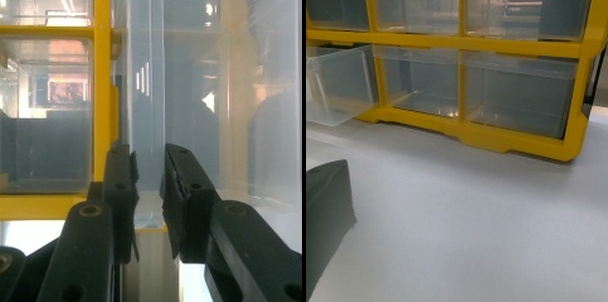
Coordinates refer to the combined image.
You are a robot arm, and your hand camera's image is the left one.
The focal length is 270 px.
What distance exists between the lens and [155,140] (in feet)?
0.303

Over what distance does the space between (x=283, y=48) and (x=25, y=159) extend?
0.621 feet

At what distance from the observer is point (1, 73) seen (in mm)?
189

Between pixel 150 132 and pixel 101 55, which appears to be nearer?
pixel 150 132

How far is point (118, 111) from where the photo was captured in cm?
20.1

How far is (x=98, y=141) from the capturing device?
0.628ft

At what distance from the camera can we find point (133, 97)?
89 millimetres

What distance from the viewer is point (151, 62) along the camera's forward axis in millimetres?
90

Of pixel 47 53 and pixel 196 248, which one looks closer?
pixel 196 248

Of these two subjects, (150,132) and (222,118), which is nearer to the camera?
(150,132)

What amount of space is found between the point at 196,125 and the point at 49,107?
0.358 ft

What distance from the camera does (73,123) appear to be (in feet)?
0.655

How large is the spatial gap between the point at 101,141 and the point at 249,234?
0.472 ft

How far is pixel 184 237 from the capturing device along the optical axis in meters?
0.076

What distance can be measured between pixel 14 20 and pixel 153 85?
0.527ft

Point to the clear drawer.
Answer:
(213, 95)

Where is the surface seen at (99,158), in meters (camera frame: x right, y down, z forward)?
(-0.037, 0.005, 0.192)

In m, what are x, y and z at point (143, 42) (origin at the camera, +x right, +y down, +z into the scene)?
(-0.003, -0.035, 0.089)
